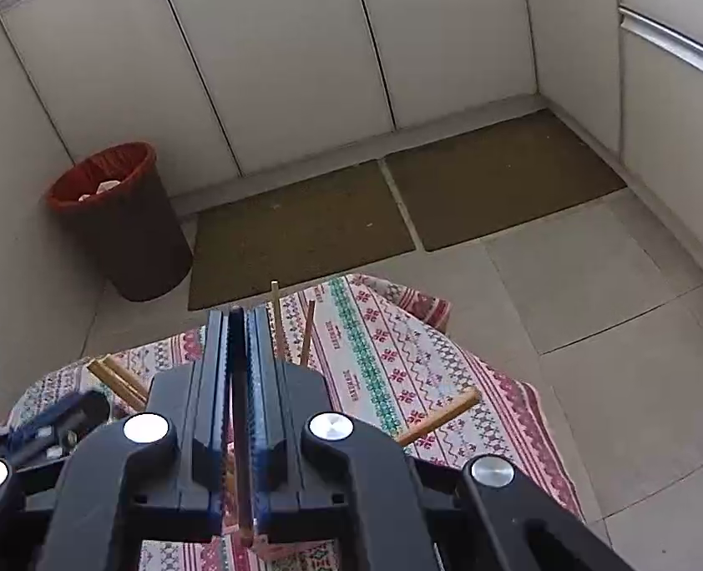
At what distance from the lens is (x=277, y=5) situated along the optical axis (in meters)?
0.975

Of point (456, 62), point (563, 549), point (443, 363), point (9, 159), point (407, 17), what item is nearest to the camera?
point (563, 549)

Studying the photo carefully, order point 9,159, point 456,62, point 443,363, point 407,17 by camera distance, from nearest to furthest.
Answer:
point 443,363 → point 9,159 → point 407,17 → point 456,62

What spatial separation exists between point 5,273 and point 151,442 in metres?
0.945

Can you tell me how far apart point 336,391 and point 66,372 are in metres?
0.372

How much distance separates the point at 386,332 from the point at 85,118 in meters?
0.940

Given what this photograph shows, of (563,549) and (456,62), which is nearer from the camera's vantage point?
(563,549)

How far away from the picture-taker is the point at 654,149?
0.799 m

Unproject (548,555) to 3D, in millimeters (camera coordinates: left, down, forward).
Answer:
(-30, 39, 63)

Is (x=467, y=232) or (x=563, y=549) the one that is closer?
(x=563, y=549)

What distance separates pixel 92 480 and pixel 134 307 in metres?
1.136

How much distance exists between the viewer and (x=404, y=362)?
1.767 ft

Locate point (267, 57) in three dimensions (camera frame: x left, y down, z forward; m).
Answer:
(0.175, -0.505, 1.052)

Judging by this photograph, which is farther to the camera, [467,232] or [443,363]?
[467,232]

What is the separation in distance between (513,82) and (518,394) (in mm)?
968

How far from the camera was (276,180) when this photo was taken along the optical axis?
128.7 centimetres

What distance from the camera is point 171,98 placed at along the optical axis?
1.072 meters

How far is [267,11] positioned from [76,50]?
0.449 meters

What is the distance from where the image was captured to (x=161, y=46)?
38.77 inches

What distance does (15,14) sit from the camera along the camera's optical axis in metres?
0.849

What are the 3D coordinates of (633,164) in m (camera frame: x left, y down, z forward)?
(-0.574, -0.207, 0.898)

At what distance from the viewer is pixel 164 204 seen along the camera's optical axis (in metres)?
1.046

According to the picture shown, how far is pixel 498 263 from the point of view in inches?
38.07
